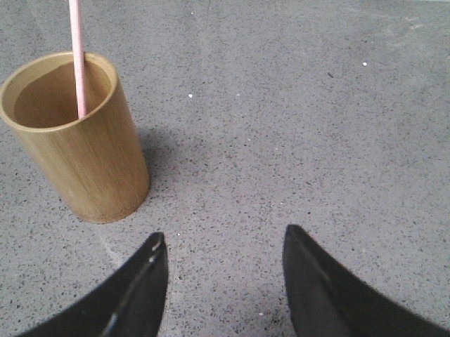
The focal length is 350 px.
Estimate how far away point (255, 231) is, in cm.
31.4
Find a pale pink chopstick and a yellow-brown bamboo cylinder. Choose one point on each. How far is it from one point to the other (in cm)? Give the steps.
Pale pink chopstick: at (79, 35), depth: about 25.6 cm
Yellow-brown bamboo cylinder: at (89, 156), depth: about 24.2 cm
Offset in the image plane: about 9.0 cm
Depth offset = 25.6 - 24.2 = 1.4 cm
Distance = sqrt(offset in the image plane^2 + depth offset^2) = sqrt(9.0^2 + 1.4^2) = 9.1 cm
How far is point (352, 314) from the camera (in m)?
0.066
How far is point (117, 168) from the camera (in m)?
0.269
